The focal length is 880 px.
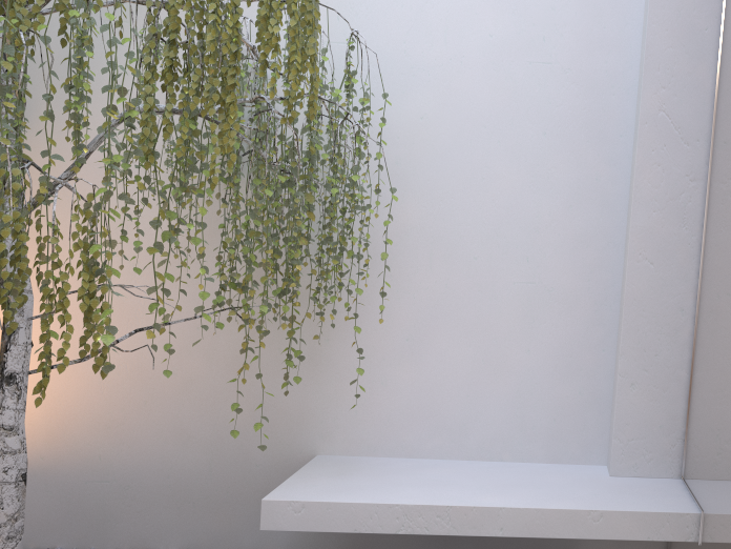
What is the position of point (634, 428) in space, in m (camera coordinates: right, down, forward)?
(1.02, 0.60, 3.33)

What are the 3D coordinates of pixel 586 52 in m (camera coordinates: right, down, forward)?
(0.84, -0.90, 3.54)

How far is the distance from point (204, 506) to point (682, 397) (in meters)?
1.93

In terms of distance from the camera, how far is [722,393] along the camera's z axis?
2642 mm

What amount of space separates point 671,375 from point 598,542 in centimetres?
79

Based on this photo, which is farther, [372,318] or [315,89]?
[372,318]

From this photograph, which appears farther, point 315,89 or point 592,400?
point 592,400

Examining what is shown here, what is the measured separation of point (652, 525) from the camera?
112 inches

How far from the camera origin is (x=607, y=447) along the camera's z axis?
139 inches

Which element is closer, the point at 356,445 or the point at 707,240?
the point at 707,240

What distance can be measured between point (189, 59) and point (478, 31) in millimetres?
1236

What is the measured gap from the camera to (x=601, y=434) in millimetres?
3535

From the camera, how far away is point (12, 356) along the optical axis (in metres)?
3.38

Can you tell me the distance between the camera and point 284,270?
3.78 m

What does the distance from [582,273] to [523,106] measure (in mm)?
709

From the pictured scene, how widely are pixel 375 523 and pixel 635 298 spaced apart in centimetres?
125

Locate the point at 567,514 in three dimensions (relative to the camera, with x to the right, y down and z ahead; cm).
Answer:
(66, 81, 290)

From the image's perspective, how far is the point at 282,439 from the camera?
3.79 m

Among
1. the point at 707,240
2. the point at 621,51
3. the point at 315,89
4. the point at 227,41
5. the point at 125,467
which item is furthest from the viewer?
the point at 125,467

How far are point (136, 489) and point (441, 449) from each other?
118 cm

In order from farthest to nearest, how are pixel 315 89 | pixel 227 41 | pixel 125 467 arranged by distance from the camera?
pixel 125 467
pixel 315 89
pixel 227 41

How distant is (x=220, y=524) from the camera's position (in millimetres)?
3840

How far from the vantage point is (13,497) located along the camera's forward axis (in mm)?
3363
